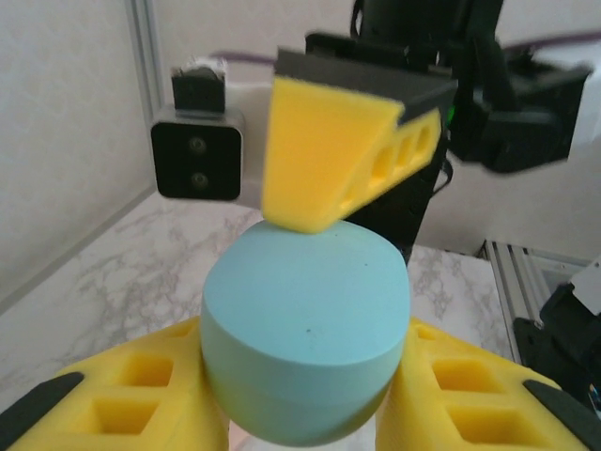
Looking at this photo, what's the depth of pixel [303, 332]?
About 60 millimeters.
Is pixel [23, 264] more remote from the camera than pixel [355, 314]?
Yes.
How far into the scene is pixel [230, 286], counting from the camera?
About 69 millimeters.
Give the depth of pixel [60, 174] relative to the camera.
About 601 millimeters.
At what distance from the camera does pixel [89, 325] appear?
About 507 millimeters.
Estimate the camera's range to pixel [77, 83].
About 591 millimeters.
